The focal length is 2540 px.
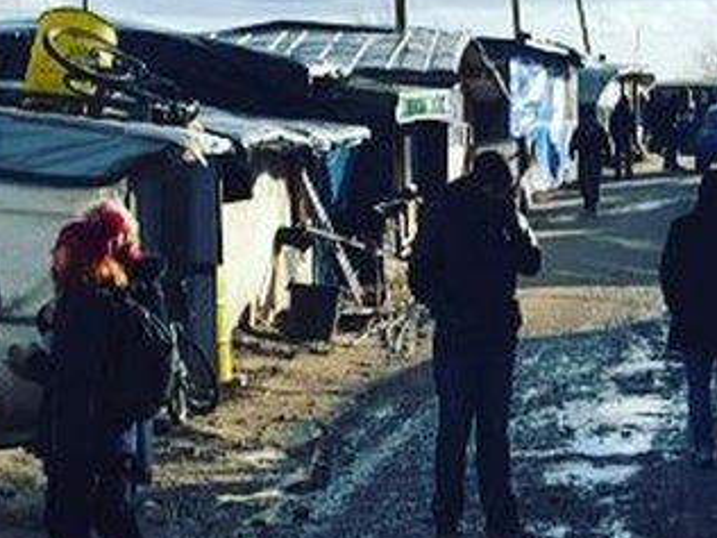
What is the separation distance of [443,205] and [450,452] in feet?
4.05

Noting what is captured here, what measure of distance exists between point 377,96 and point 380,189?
2.27 metres

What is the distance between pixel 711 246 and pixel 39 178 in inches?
171

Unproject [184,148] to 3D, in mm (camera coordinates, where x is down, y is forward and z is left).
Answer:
(-792, 16849, 1145)

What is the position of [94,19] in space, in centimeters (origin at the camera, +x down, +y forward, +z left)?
(-210, 2159, 223)

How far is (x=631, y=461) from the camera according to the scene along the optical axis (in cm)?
1601

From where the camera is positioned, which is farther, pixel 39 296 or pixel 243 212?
pixel 243 212

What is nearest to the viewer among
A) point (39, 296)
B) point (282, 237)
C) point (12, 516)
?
point (12, 516)

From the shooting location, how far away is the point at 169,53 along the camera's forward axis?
91.5ft

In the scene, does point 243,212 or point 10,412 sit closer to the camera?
point 10,412

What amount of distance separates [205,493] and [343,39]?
23153 millimetres

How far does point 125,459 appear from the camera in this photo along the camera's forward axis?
10.3 meters

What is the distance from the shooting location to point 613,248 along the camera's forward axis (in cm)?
3728

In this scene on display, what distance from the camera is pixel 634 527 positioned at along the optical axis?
1333cm

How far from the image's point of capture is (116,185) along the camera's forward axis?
16.9 meters

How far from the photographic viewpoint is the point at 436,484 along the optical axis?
12932 millimetres

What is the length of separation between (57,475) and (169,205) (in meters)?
9.38

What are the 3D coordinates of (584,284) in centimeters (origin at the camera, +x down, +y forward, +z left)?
(20, 3140, -280)

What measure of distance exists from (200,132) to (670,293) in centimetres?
469

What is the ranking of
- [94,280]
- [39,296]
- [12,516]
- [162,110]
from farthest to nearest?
1. [162,110]
2. [39,296]
3. [12,516]
4. [94,280]

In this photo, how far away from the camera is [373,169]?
104 ft

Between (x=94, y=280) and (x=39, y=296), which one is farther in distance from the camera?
(x=39, y=296)

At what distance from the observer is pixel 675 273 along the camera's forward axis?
15.6m
